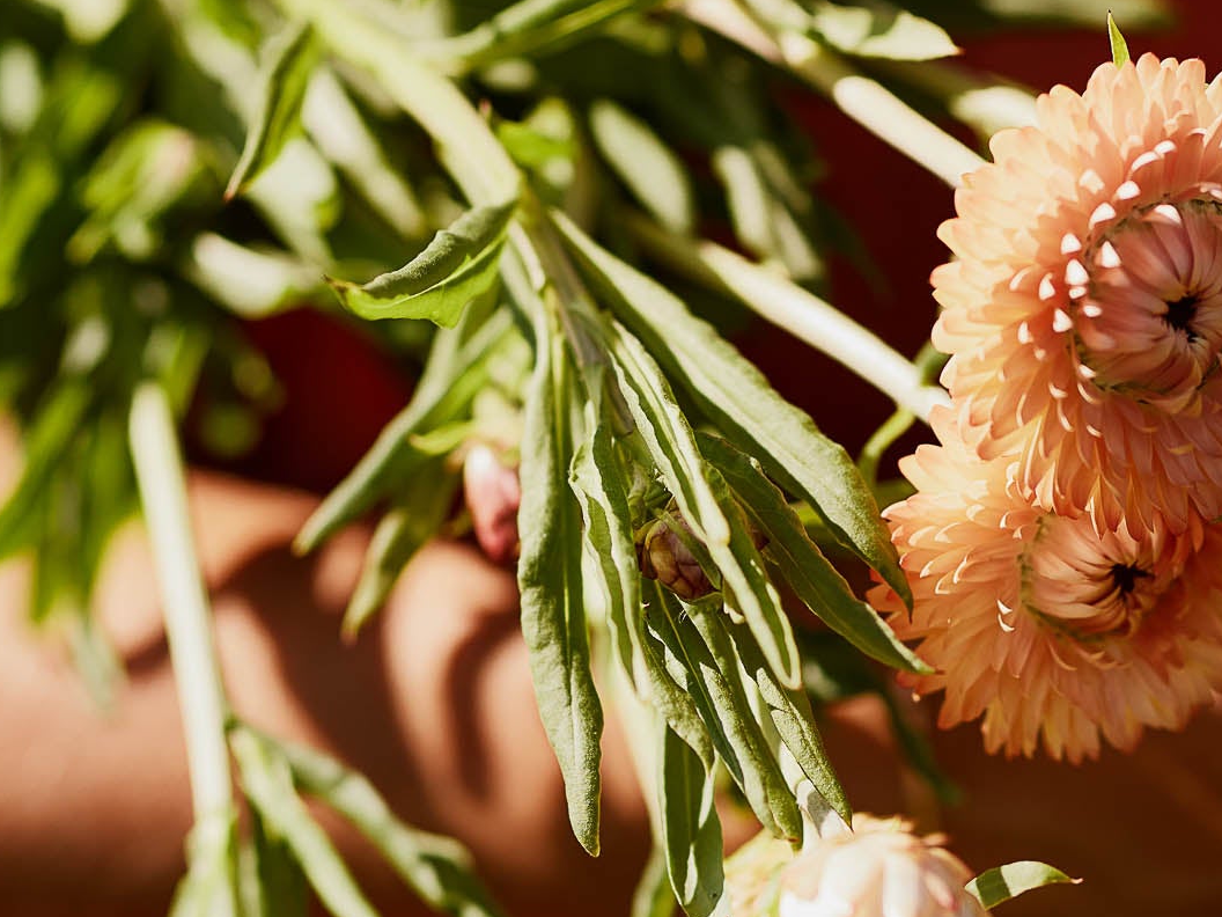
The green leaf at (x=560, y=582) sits 552 mm from the camera.
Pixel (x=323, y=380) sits 775 mm from the camera.
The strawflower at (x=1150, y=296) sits 496 mm from the camera.
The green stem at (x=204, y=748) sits 636 mm from the camera.
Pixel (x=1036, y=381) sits 503 mm from the camera.
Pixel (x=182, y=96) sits 709 mm from the camera.
